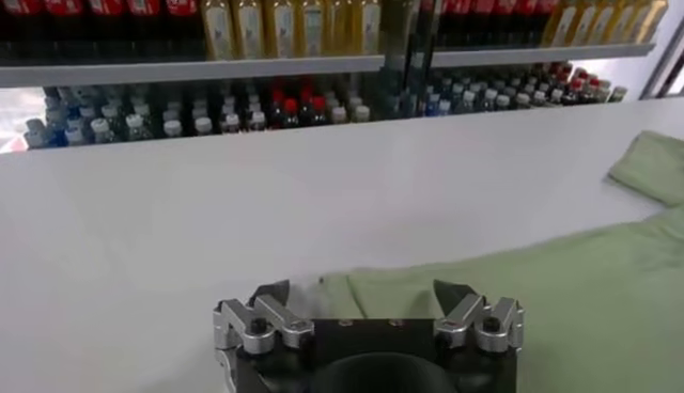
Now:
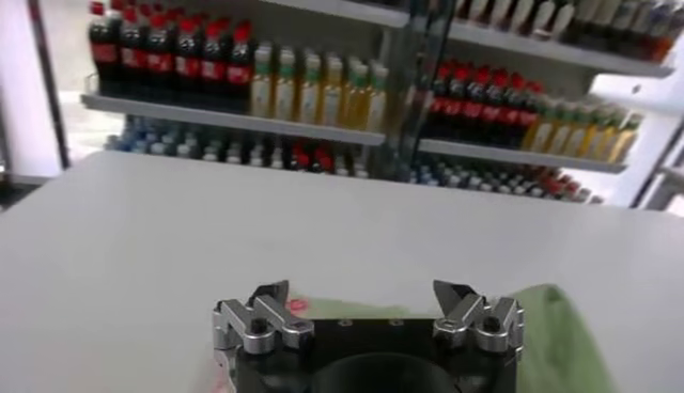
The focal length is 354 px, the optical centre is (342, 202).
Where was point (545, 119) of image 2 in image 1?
[569, 1]
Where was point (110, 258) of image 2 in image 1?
out of view
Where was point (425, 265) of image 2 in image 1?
[592, 247]
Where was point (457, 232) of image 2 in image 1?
[587, 176]
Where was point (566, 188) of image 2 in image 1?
[587, 83]
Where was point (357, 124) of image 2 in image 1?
[348, 46]
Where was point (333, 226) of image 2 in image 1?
[424, 211]
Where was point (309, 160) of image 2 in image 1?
[296, 104]
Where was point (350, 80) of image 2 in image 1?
out of view
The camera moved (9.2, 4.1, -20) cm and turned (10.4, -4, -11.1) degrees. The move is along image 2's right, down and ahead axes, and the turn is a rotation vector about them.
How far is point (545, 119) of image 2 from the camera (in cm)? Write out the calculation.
Match in image 1: (569, 1)
Lens distortion: small
With the camera's turn undone = (569, 1) rotated by (-10.4, 4, 11.1) degrees = (616, 118)
Shift in x = 616 - 545 = 71 px
Pixels from centre = 616 - 342 = 274 px
Depth = (focal length * move right - pixels from centre * move ahead) / shift = (354 * 9.2 - 274 * (-20)) / 71 = (3256.8 - (-5480)) / 71 = 8736.8 / 71 = 123.1 cm
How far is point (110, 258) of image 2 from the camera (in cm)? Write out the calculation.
Match in image 1: out of view, so can't triangulate
Estimated depth ≈ 35.5 cm
